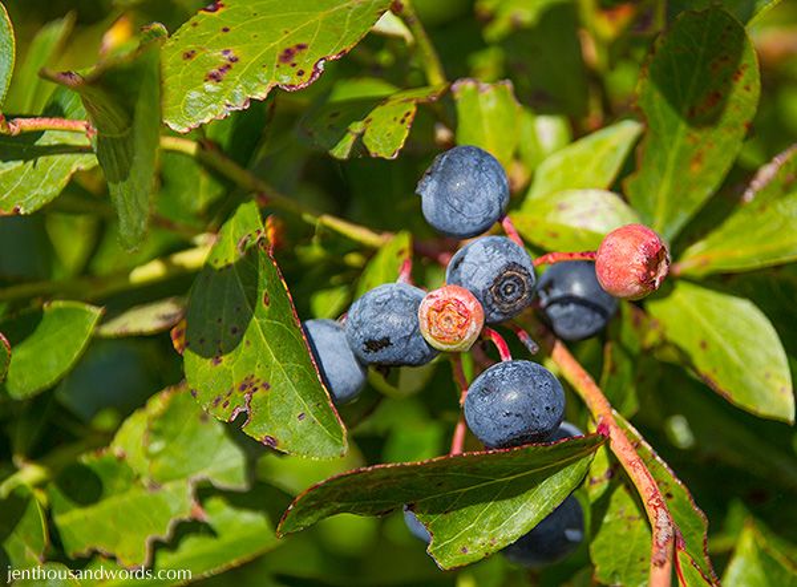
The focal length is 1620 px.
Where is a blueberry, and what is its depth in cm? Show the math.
Position in the image: (514, 404)
Edges: (465, 416), (563, 393)
Span in the image = sqrt((563 - 465)^2 + (416 - 393)^2) = 101 px
True span ≈ 1.1 cm
Depth = focal length * true span / span in the image = 1620 * 1.1 / 101 = 17.6 cm
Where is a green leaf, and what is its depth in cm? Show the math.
Position in the image: (458, 494)
Edges: (283, 515), (583, 476)
Span in the image = sqrt((583 - 283)^2 + (515 - 476)^2) = 303 px
True span ≈ 3.2 cm
Depth = focal length * true span / span in the image = 1620 * 3.2 / 303 = 17.1 cm
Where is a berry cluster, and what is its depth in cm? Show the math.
Position in the image: (482, 306)
Edges: (482, 150), (514, 561)
Span in the image = sqrt((514 - 482)^2 + (561 - 150)^2) = 412 px
True span ≈ 4.6 cm
Depth = focal length * true span / span in the image = 1620 * 4.6 / 412 = 18.1 cm
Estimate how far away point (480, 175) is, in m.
0.186
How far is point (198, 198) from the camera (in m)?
0.220
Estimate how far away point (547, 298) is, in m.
0.198
